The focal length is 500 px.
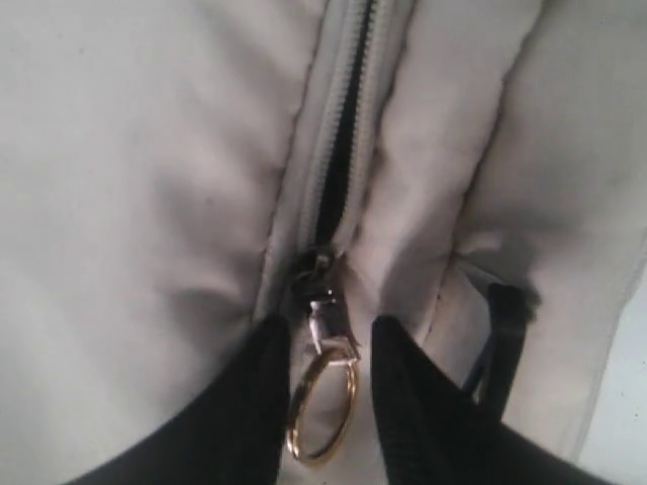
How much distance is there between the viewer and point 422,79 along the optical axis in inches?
4.43

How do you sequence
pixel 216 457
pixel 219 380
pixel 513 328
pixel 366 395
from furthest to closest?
pixel 366 395 > pixel 513 328 > pixel 219 380 > pixel 216 457

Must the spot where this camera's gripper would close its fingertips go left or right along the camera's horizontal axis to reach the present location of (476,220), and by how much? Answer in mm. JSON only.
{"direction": "right", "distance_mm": 38}

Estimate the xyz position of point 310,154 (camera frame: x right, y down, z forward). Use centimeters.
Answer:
(-0.3, -1.5, 11.6)

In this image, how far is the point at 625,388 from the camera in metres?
0.28

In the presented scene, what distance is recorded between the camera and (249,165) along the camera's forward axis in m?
0.12

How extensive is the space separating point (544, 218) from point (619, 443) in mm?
237

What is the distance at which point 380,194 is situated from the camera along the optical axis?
0.398ft

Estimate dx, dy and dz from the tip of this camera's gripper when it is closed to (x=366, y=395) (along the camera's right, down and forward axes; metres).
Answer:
(0.010, 0.016, 0.016)

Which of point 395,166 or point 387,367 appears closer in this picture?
point 387,367

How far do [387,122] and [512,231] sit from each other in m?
0.04

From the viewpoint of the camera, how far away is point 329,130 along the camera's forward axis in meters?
0.11

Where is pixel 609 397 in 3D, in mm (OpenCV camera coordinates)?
(162, 101, 285)

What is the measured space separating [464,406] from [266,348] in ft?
0.13

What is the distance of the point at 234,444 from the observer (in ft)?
0.23

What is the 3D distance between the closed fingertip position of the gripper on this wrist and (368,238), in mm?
29

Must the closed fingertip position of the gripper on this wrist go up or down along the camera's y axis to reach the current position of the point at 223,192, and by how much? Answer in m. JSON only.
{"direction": "up", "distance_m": 0.038}

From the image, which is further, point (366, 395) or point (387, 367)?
point (366, 395)

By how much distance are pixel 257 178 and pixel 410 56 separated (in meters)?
0.04

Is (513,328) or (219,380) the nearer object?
(219,380)

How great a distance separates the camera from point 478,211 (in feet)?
0.42

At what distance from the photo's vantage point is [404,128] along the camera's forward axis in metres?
0.12

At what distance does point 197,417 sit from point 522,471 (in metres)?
0.04

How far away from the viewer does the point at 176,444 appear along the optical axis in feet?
0.22

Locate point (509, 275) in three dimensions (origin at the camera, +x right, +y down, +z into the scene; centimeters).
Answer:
(4.7, 1.4, 12.6)

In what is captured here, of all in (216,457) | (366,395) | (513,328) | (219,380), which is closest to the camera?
(216,457)
